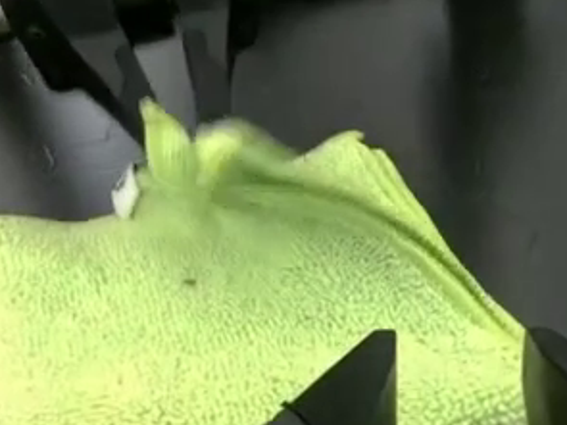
<question>Could you work out the distance between the surface at (x=35, y=337) and the surface at (x=337, y=24) (centimetres)? Round it.</question>
<answer>23</answer>
<question>Judging by depth only, is the surface at (x=337, y=24) nearer to the viewer than the surface at (x=471, y=60)?</question>
<answer>no</answer>
<question>The surface at (x=127, y=164) and the surface at (x=433, y=152): distance (centimetres)? Round it.</question>
<answer>13</answer>
<question>How far is it from the surface at (x=471, y=60) over to the surface at (x=387, y=372) (centimetres)? Round it.</question>
<answer>24</answer>
<question>Depth check: which is nearer the camera, the surface at (x=35, y=337) or the surface at (x=122, y=0)?</question>
<answer>surface at (x=35, y=337)</answer>
